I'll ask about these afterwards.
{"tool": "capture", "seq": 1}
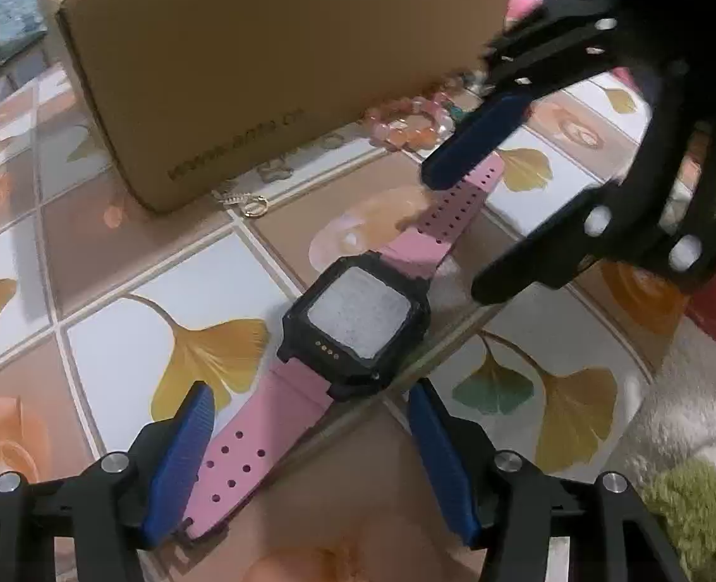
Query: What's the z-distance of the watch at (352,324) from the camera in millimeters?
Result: Around 132 mm.
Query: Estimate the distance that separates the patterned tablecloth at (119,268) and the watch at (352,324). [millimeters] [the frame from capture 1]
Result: Around 113 mm.
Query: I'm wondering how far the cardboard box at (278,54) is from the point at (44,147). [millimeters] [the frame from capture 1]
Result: Around 216 mm.
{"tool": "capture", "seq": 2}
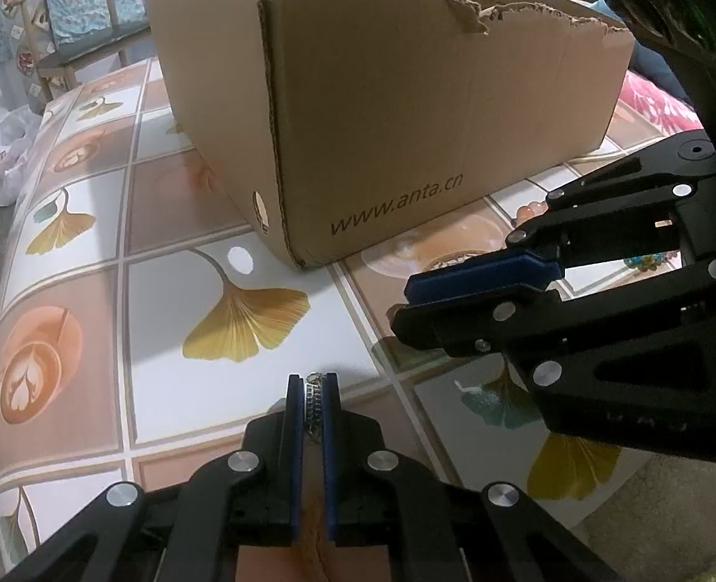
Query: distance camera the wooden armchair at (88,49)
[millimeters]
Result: Around 801 mm.
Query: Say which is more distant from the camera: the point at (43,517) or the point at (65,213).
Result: The point at (65,213).
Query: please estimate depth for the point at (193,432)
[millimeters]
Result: Around 117 mm.
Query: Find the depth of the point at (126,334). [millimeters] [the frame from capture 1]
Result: Around 137 mm.
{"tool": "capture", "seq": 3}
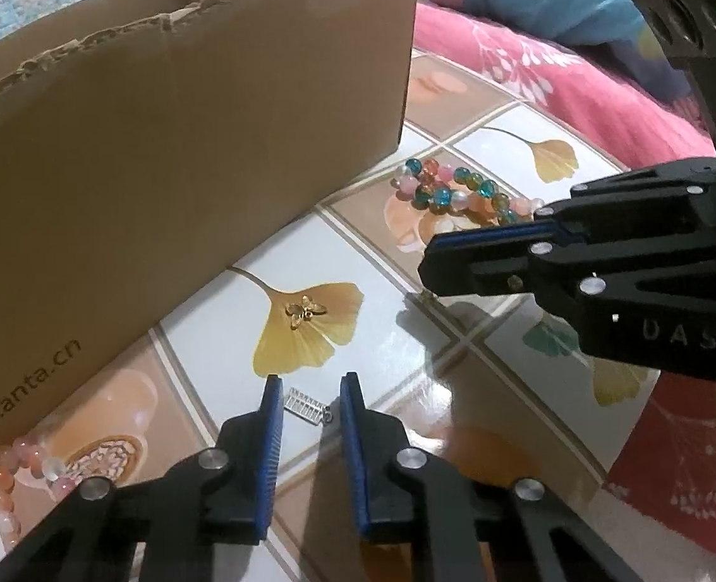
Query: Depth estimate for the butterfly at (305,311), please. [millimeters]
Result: Around 149 mm.
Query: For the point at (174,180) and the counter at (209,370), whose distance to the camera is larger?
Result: The counter at (209,370).
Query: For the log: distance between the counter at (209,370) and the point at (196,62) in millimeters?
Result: Around 103 mm.
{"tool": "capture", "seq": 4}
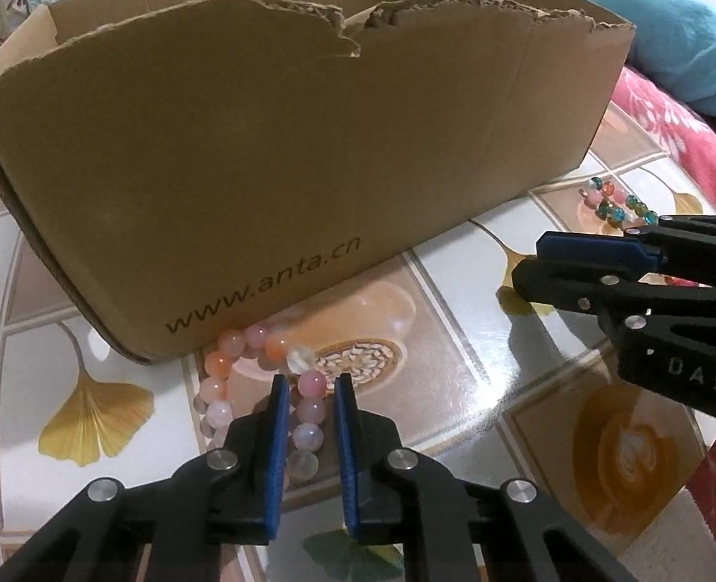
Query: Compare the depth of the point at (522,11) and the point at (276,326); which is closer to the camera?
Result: The point at (522,11).
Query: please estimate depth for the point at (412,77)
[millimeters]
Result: Around 92 mm.
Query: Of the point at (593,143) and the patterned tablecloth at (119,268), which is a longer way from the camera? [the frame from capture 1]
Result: The point at (593,143).
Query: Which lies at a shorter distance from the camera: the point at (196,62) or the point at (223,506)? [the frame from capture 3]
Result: The point at (223,506).
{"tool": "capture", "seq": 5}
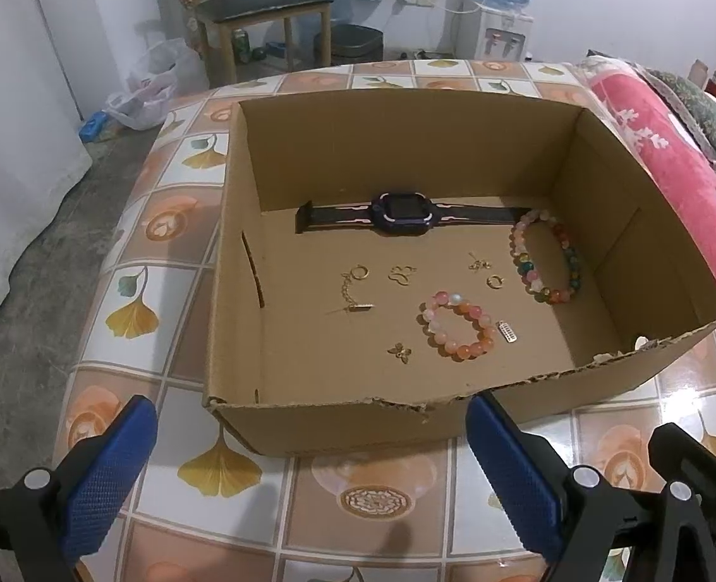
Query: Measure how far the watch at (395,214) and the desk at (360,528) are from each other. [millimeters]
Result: Around 234 mm.
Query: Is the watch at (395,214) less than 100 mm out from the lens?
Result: No.
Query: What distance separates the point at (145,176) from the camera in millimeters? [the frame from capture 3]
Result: Around 99 mm.
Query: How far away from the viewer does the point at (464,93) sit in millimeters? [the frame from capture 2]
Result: Around 136 mm.
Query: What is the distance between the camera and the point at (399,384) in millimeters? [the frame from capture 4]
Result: Around 133 mm.
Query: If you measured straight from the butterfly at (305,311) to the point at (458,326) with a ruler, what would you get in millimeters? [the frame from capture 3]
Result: Around 60 mm.
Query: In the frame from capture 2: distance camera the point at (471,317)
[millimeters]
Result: Around 116 mm.
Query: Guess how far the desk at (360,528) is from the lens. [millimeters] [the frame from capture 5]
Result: Around 196 mm.
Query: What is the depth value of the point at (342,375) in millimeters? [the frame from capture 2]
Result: Around 136 mm.
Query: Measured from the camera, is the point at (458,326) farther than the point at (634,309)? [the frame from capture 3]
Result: Yes.
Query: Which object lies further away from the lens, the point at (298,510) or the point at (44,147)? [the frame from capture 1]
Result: The point at (44,147).
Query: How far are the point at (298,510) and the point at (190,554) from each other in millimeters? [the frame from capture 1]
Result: Around 40 mm.
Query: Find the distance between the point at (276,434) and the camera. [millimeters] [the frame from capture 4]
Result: Around 84 mm.
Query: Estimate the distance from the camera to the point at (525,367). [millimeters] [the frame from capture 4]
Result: Around 141 mm.
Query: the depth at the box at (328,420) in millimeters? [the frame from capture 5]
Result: Around 142 mm.
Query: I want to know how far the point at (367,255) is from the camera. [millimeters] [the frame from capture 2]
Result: Around 174 mm.
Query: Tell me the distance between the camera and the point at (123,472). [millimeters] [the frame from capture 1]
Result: Around 66 mm.
